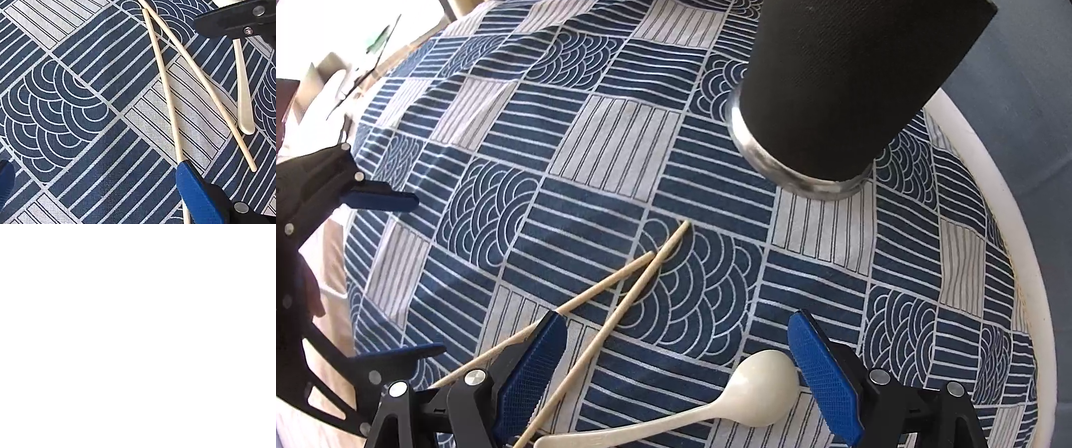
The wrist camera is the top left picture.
In the actual world, the chopsticks at (x=166, y=86) is how far from the point at (x=205, y=94)? Give it in cm. Number only.
3.5
The point at (x=12, y=66) to the point at (x=139, y=53), how far? Give it in cm. Number only.
10.2
Let me know the depth of the point at (x=142, y=119). Give it in cm. Number only.
15.4
